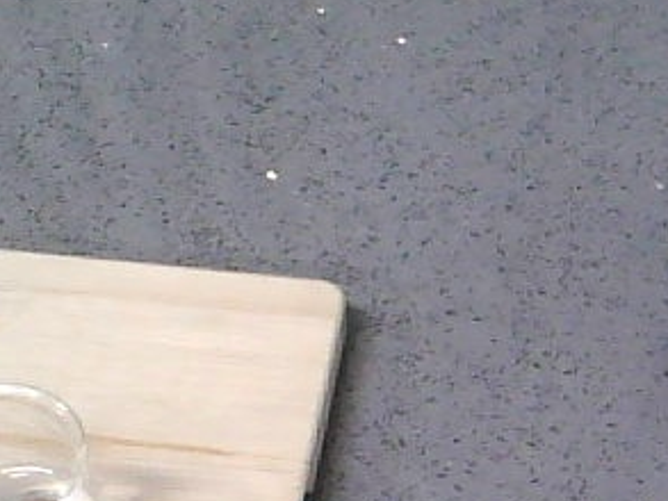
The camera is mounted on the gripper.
### What's the z-distance of the spot at <662, 247> from the camera?
412 millimetres

### Please tell me the depth of the spot at <213, 288> as seen from the camera.
384 millimetres

### If you measured from the camera, how much farther would the spot at <256, 103> be than the spot at <23, 351>?
109 millimetres

### Estimate, in the real 3D scene, the distance from the spot at <662, 247> to the spot at <532, 169>.
63 millimetres

### How much depth separates the spot at <625, 422> from the spot at <532, 169>?
86 millimetres

### How far away from the viewer does the spot at <534, 358> sit?
379 millimetres

### The spot at <23, 351> is how far from the spot at <213, 288>?
62 millimetres

